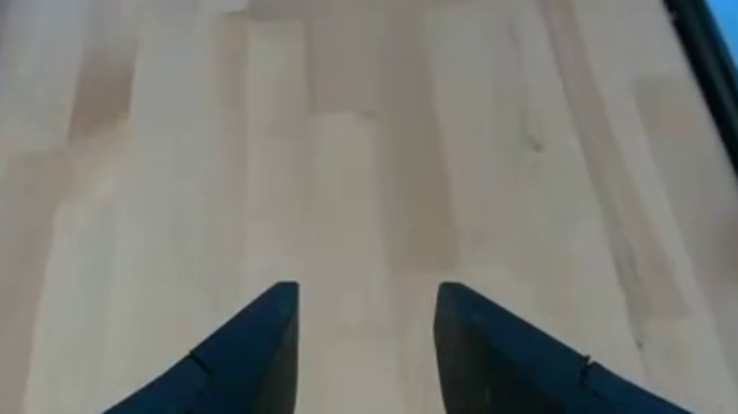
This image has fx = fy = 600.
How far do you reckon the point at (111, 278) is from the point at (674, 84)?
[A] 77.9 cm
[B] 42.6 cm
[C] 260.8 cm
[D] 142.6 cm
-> [B] 42.6 cm
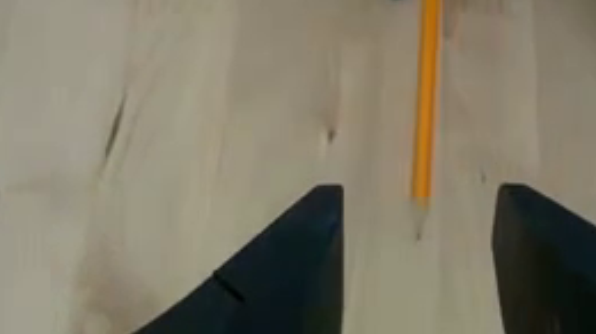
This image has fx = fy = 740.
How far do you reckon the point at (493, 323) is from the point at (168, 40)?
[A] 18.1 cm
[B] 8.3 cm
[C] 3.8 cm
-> [A] 18.1 cm
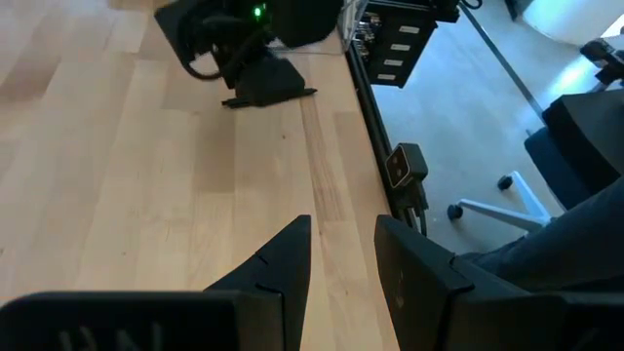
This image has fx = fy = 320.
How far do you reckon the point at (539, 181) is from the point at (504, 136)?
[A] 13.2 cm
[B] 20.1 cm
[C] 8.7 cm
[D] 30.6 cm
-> [D] 30.6 cm
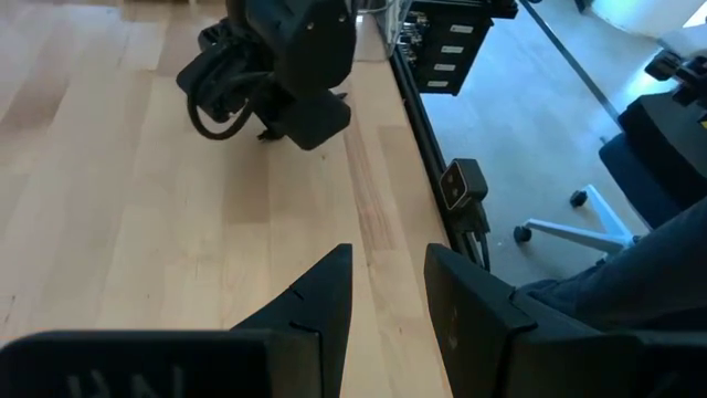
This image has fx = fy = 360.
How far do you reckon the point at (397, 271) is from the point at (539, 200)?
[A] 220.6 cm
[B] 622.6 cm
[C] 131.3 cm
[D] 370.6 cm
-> [C] 131.3 cm
